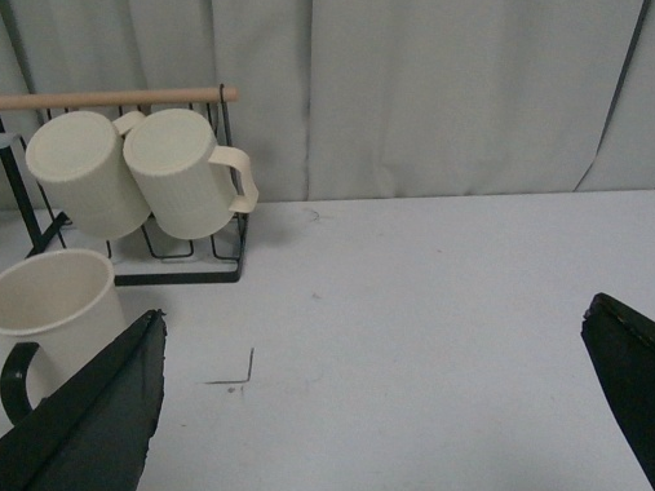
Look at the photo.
How far should the end effector advance along its axis to be level with the cup at (177,164), in centimetres? Tell me briefly.
Answer:
Close to 29.0 cm.
What lateral offset separates the cup at (177,164) from the gripper's fingertips, in centimetres? Tell me briefly.
Answer:
Close to 11.5 cm to the left.
